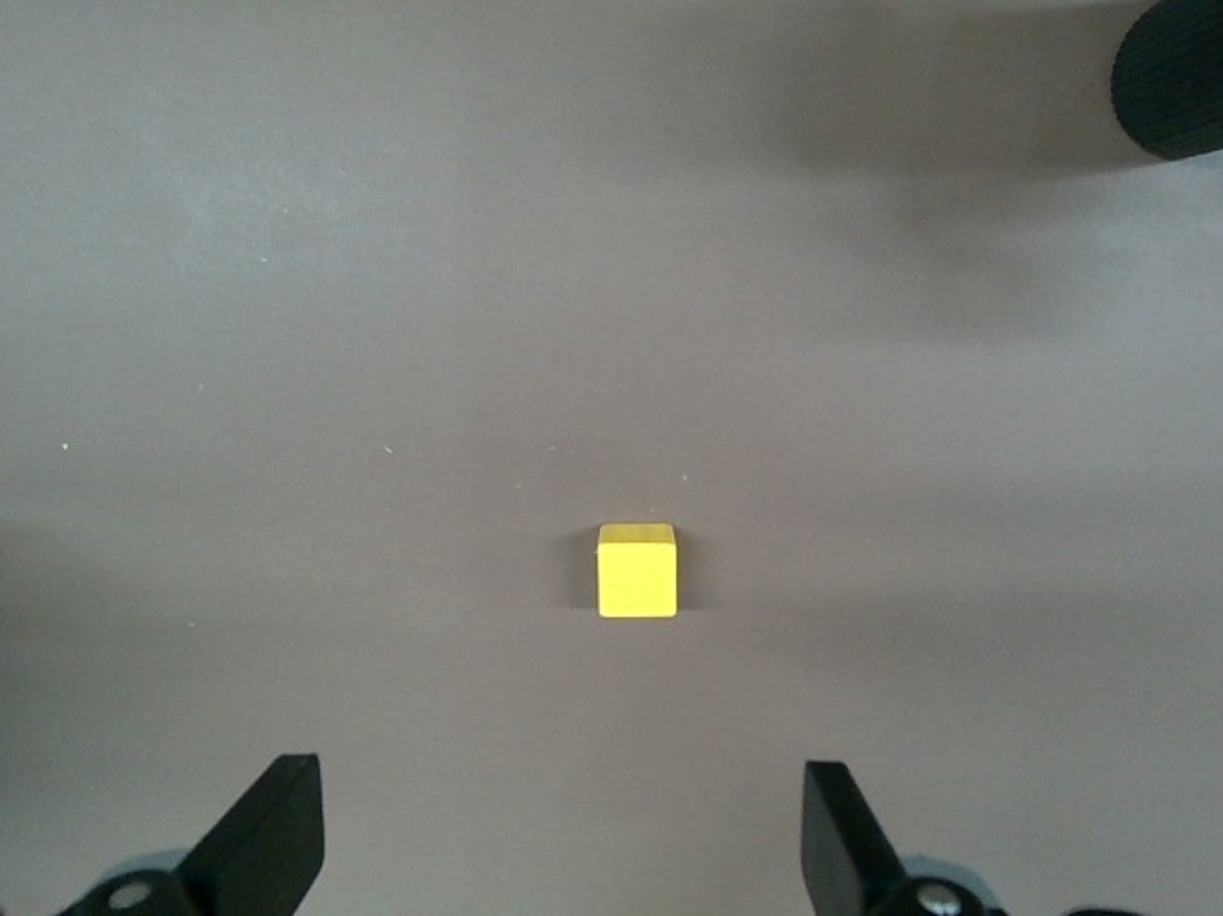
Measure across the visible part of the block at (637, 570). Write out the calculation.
True size ≈ 5.0 cm
Opposite edges: (596, 570), (677, 570)
Size in the image = 677 - 596 = 81 px
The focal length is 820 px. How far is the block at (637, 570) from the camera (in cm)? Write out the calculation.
Distance from the camera = focal length × true size / size in the image = 820 × 5.0 / 81 = 50.6 cm
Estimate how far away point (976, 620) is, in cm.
57.3
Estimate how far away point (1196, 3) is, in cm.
41.7
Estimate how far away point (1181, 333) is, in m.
0.529
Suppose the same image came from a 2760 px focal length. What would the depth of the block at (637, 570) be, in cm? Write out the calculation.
Distance from the camera = focal length × true size / size in the image = 2760 × 5.0 / 81 = 170.4 cm
